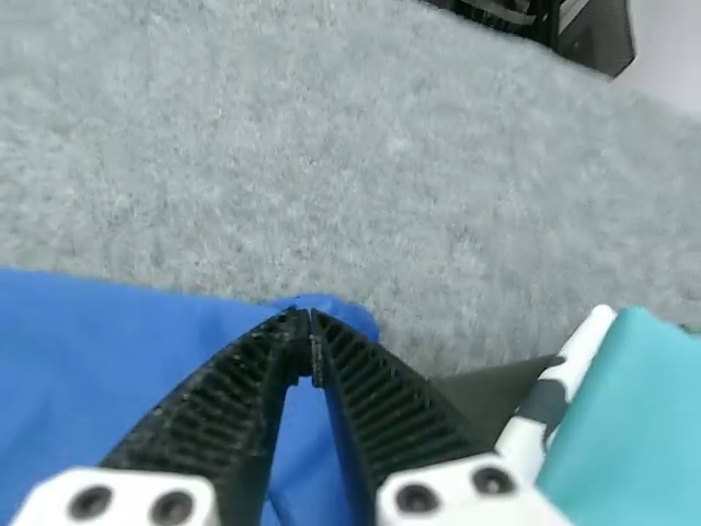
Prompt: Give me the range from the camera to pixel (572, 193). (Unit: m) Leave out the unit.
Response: 0.267

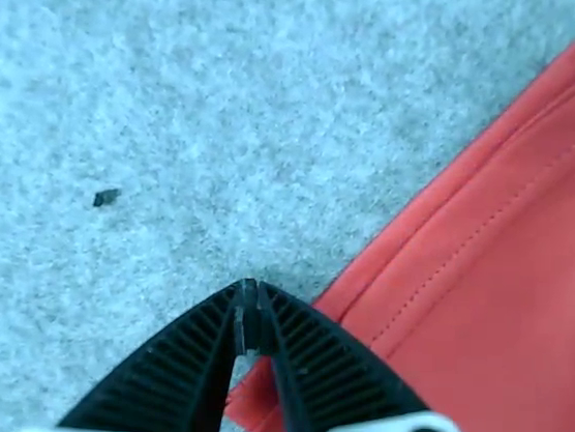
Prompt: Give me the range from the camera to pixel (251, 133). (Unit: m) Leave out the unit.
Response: 0.116

